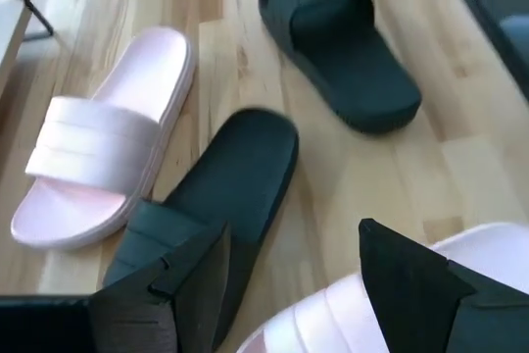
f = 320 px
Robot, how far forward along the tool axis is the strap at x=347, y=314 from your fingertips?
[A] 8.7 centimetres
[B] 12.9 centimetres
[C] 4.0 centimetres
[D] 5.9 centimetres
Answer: D
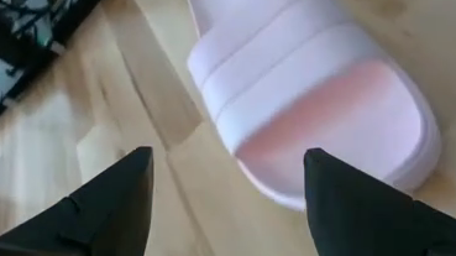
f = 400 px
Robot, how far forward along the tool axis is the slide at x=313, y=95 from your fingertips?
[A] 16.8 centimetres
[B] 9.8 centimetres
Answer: B
